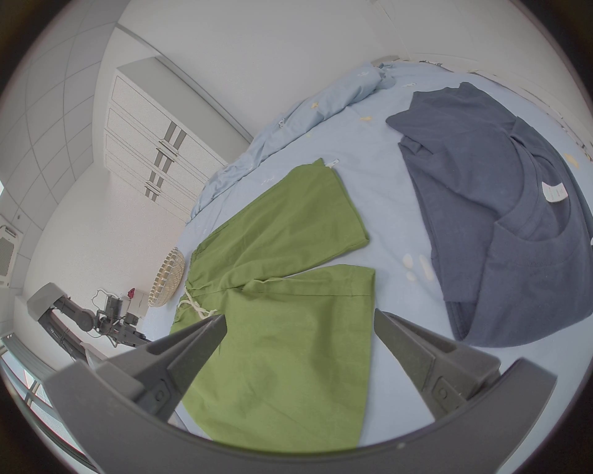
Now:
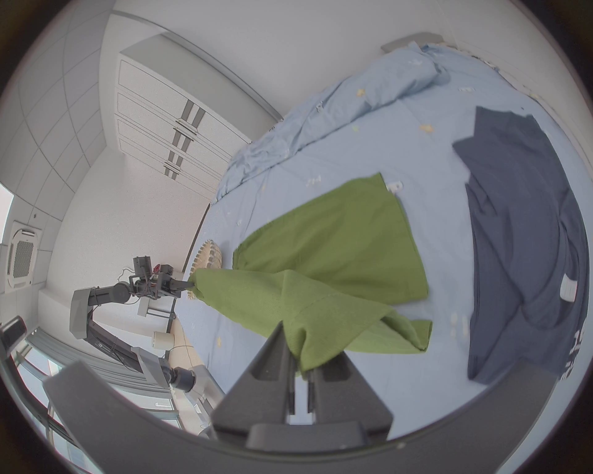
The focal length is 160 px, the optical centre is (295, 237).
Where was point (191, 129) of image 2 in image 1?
[173, 150]
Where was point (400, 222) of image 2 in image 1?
[333, 186]
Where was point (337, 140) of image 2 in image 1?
[293, 146]
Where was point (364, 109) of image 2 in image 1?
[318, 119]
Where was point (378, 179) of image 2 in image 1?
[319, 162]
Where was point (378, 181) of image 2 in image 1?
[318, 163]
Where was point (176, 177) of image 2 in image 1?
[156, 198]
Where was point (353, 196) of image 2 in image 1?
[295, 179]
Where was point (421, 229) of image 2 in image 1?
[355, 187]
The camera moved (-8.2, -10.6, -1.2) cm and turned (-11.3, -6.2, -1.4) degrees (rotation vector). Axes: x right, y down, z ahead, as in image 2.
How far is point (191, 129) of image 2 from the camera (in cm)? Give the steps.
In image 1: (173, 150)
Lens distortion: too large to triangulate
Depth ≈ 112.9 cm
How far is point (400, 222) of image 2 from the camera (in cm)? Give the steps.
In image 1: (333, 186)
Lens distortion: too large to triangulate
Depth ≈ 23.6 cm
